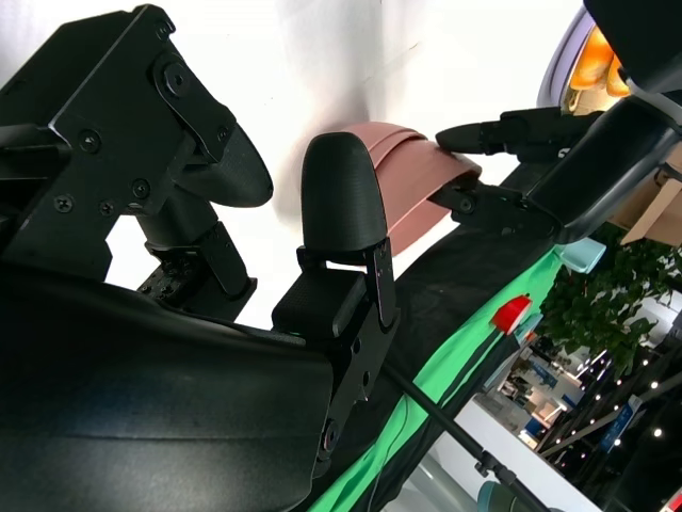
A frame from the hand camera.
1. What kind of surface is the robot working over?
A plain white surface
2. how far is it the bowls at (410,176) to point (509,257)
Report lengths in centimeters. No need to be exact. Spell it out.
seventy centimetres
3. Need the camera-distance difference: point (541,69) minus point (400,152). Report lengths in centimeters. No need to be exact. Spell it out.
thirty centimetres
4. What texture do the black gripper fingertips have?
Fine ridges
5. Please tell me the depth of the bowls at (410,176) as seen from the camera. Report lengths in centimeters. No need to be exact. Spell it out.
thirty centimetres
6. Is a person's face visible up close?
No, none is visible
